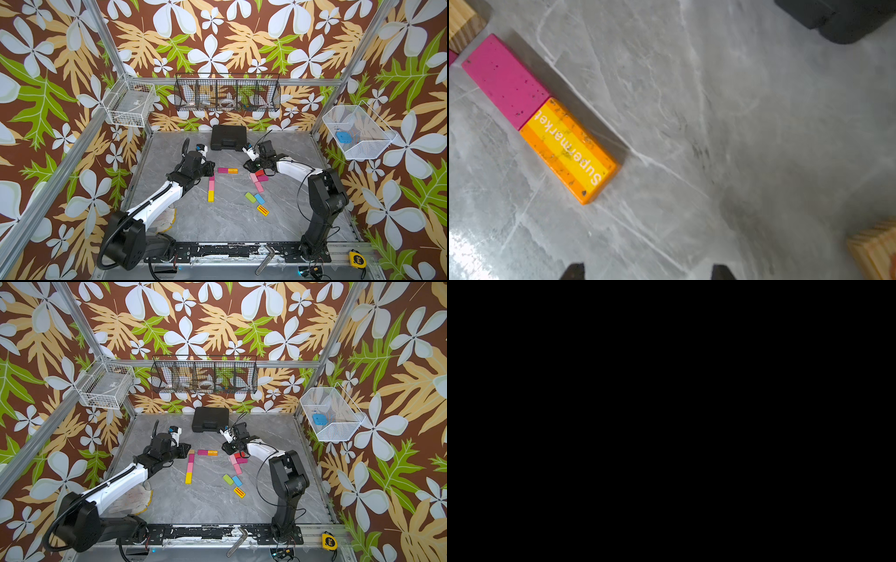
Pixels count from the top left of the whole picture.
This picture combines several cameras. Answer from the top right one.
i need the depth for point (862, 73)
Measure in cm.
18.6 cm
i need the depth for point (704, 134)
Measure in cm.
18.2 cm
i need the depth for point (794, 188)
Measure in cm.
17.7 cm
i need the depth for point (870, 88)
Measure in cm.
18.5 cm
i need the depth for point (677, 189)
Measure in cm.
17.8 cm
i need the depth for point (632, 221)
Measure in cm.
17.5 cm
